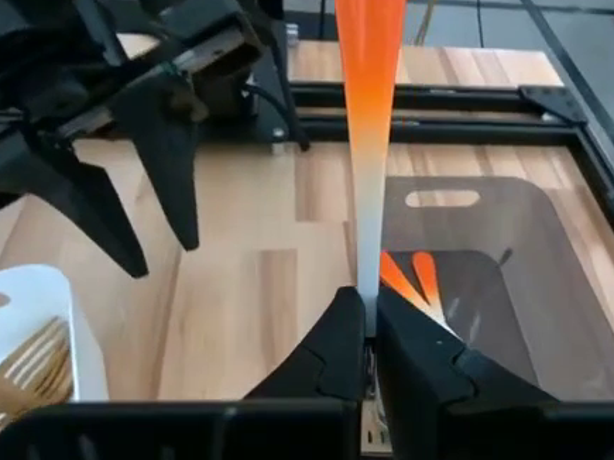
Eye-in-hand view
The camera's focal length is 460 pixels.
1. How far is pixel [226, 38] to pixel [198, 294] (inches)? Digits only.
7.8
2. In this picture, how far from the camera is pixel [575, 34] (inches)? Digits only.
94.8
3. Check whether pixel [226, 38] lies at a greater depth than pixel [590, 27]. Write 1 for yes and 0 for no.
0
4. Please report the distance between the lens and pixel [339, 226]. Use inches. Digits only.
15.6
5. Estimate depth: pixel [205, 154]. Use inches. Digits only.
17.3
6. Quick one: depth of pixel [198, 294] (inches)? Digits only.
13.8
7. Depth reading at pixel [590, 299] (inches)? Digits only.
14.2
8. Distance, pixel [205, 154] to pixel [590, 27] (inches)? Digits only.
111.9
